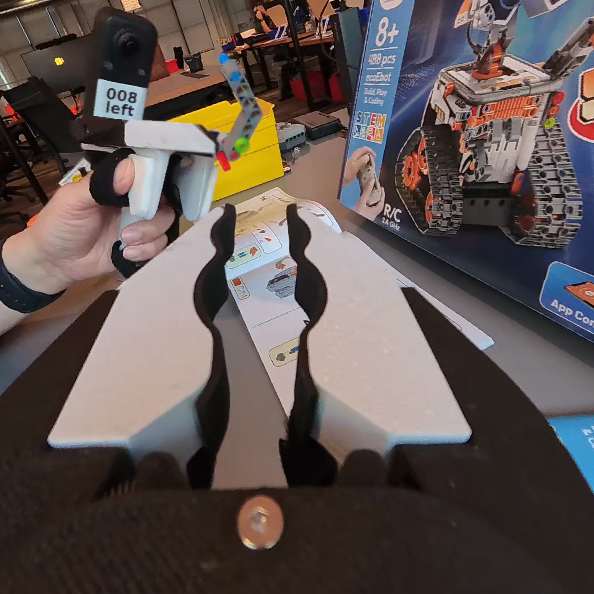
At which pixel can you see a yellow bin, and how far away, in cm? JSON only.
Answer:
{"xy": [260, 163], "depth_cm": 55.3}

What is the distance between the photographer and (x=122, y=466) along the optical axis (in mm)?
64

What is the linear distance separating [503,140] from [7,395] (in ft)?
0.85

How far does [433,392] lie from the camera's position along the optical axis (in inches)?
2.98

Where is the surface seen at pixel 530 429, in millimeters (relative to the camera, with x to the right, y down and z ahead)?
(37, 20, 72)

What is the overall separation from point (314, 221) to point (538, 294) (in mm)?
167

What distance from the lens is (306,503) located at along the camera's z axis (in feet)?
0.19

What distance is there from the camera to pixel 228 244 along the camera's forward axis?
12.3 cm

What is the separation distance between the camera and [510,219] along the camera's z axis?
0.24 m

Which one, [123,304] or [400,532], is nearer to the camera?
[400,532]

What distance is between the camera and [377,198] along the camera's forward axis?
0.35 meters

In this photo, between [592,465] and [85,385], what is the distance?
0.20 meters

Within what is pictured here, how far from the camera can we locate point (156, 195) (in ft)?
0.76

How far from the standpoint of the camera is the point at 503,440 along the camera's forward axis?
0.07 meters

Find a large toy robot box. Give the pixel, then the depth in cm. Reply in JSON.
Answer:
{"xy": [566, 126], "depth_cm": 20.0}

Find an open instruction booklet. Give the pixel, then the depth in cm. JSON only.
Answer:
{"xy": [268, 274], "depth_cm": 35.6}

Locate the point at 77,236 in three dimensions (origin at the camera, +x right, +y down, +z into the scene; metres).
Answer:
(-0.161, -0.047, 0.276)

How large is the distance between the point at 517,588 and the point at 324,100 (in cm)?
440.4
